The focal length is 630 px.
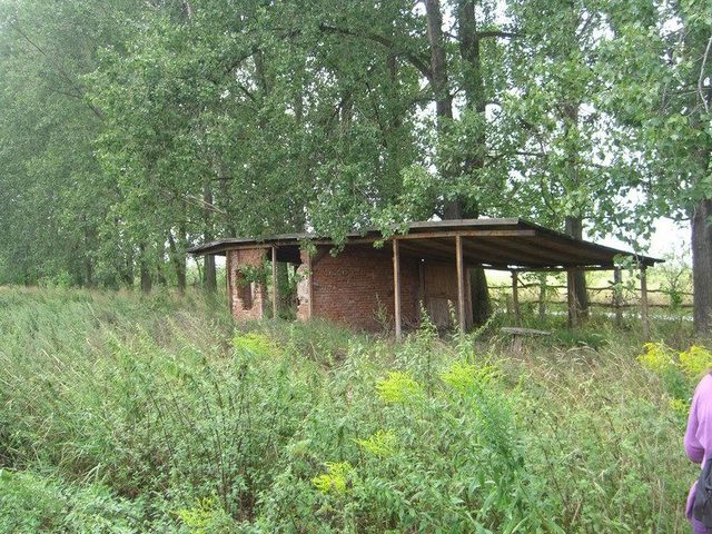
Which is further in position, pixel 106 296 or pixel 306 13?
pixel 106 296

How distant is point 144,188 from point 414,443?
575 inches

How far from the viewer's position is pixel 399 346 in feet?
31.3

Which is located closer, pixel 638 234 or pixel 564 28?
pixel 638 234

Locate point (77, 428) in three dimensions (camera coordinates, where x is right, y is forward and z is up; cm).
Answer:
(-251, 564, -146)

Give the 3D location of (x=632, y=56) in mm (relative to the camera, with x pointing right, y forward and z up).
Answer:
(3540, 8008, 2700)

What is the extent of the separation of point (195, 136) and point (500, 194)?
26.3 ft

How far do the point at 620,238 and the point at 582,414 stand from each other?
503cm

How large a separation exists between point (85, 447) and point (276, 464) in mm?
1675

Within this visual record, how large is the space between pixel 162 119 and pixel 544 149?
30.5 ft

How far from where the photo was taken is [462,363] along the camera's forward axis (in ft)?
13.6

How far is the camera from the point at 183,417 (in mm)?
5160

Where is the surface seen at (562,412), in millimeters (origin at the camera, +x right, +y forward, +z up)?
(1568, 4750, -1103)

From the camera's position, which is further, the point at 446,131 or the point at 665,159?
the point at 446,131

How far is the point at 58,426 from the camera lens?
599 cm

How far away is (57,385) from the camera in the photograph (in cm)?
679

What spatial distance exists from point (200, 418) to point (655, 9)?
8101 mm

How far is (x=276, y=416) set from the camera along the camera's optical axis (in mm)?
4840

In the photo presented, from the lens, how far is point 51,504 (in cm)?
420

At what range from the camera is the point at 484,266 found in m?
19.9

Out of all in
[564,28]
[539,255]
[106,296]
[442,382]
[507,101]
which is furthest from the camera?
[106,296]

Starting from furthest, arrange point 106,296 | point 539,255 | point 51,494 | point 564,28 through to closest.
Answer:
point 106,296 → point 539,255 → point 564,28 → point 51,494

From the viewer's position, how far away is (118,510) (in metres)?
4.14
